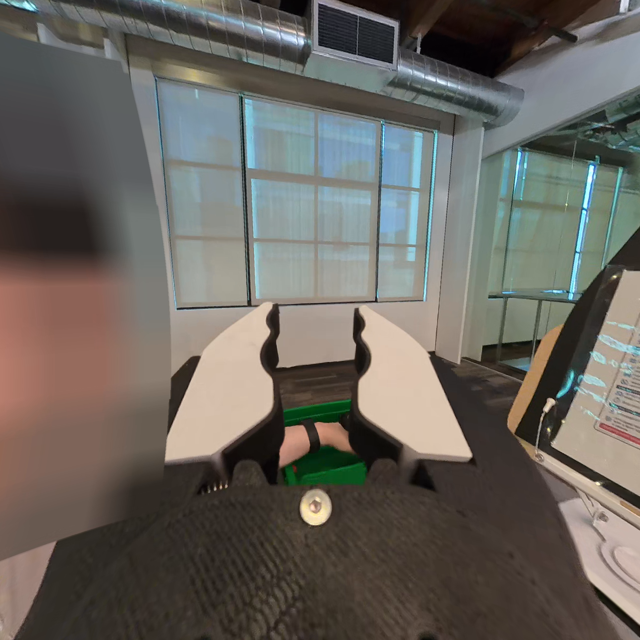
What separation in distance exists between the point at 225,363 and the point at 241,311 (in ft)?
9.38

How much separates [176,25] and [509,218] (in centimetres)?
420.4

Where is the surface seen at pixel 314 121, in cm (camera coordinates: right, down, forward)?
(-6.1, -207.5, 280.2)

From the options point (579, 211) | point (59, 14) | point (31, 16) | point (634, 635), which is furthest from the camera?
point (579, 211)

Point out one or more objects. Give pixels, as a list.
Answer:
- big gridded window (313, 204)

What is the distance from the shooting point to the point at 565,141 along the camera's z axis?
356.5 centimetres

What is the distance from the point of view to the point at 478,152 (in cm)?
295.5

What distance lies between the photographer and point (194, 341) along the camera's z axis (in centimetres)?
272.0

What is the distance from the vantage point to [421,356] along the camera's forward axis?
0.303ft

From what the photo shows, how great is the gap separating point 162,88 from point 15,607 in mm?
3306

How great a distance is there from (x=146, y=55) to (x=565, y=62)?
11.536ft

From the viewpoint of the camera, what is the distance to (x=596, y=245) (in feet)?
14.58

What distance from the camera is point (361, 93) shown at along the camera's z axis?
2774 mm

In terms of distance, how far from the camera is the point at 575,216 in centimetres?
420.8

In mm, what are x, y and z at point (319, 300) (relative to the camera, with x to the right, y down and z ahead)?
(-10, -229, 3156)

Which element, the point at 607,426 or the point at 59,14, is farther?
the point at 59,14

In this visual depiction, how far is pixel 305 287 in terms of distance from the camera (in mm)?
3081

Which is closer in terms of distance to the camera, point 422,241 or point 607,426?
point 607,426
